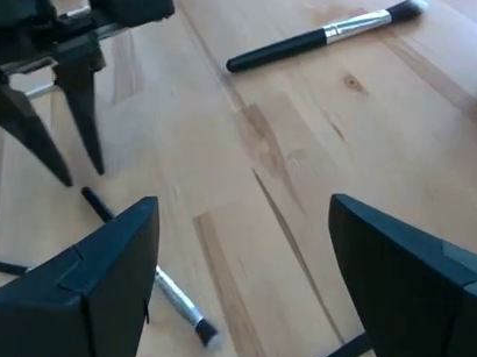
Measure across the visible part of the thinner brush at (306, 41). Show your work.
True size ≈ 14.7 cm
Edges: (226, 66), (427, 4)
Size in the image = √((427 − 226)² + (66 − 4)²) = 210 px
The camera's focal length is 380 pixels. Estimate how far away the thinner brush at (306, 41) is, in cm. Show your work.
Distance from the camera = focal length × true size / size in the image = 380 × 14.7 / 210 = 26.6 cm
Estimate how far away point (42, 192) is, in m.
0.267
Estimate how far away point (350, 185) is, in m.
0.204
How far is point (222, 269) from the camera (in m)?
0.197
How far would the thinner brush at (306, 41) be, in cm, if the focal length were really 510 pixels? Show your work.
Distance from the camera = focal length × true size / size in the image = 510 × 14.7 / 210 = 35.7 cm
